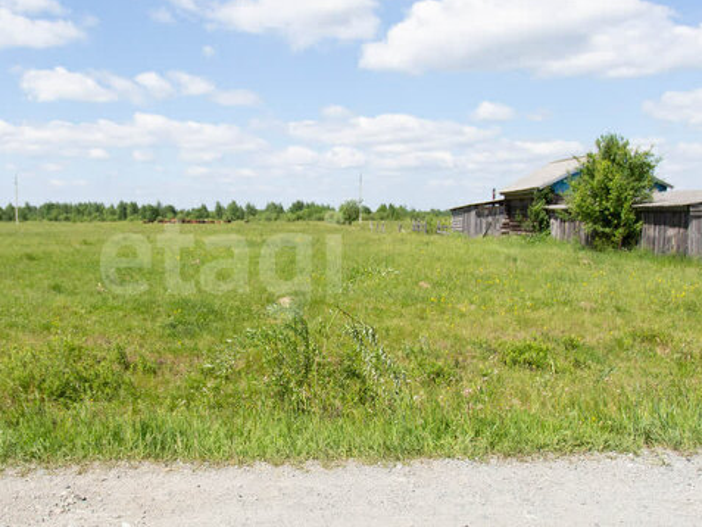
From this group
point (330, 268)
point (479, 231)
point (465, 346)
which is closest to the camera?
point (465, 346)

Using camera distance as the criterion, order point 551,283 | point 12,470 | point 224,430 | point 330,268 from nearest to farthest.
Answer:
point 12,470 < point 224,430 < point 551,283 < point 330,268

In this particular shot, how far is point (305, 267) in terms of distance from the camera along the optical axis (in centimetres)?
2191

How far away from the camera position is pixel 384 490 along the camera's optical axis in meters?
4.19

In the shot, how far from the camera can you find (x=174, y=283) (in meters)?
16.5

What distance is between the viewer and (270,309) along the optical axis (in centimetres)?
1081

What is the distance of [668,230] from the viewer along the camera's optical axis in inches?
1129

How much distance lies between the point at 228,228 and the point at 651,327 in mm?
47150

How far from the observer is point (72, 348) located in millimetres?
8211

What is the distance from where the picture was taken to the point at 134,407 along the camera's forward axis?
21.0 feet

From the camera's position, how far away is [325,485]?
4229 millimetres

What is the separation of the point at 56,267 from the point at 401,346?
14.4m

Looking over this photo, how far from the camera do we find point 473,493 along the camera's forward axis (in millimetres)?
4237

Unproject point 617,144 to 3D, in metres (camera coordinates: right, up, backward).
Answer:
(10.80, 4.81, -31.33)

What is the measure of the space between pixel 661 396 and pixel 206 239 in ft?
102

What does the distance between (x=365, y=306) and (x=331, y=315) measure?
1.94 meters

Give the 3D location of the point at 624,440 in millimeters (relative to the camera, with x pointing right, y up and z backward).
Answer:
(1947, -1317, -5257)

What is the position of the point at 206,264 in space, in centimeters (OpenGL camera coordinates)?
(-474, -3, -2142)

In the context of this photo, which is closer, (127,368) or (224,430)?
(224,430)

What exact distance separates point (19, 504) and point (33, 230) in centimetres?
5745

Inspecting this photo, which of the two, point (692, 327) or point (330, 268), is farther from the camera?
point (330, 268)

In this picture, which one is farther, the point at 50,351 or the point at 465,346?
the point at 465,346

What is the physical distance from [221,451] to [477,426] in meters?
2.04
